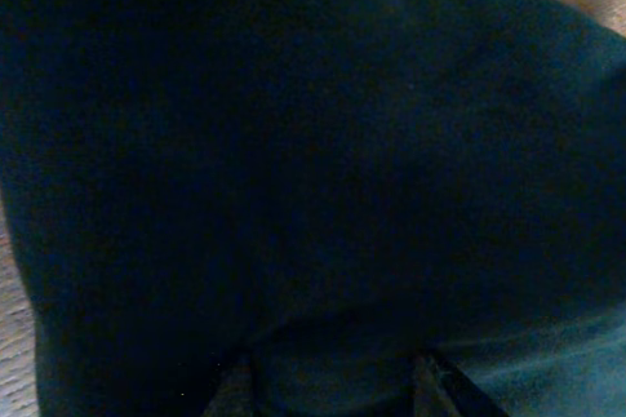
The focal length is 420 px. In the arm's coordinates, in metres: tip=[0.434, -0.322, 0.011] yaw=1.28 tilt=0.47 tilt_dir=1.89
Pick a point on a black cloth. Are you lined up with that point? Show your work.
Black cloth: pixel (333, 180)
Spot straight below the gripper: (313, 345)
Gap right in the image: about 0.008 m
Gap up in the image: about 0.041 m
Image right, in the arm's axes = (cos(yaw), sin(yaw)) = (cos(1.28), sin(1.28)) = (0.287, 0.958)
Image up, in the arm's axes = (-sin(yaw), cos(yaw)) = (-0.958, 0.287)
Move = gap right * image right + gap up * image up = 0.008 * (0.287, 0.958) + 0.041 * (-0.958, 0.287) = (-0.037, 0.019) m
New position = tip + move = (0.434, -0.322) + (-0.037, 0.019) = (0.397, -0.303) m
Length of the move = sqrt((-0.037)^2 + 0.019^2) = 0.042 m
Lined up (within 0.02 m)? 0.042 >= 0.02, so no
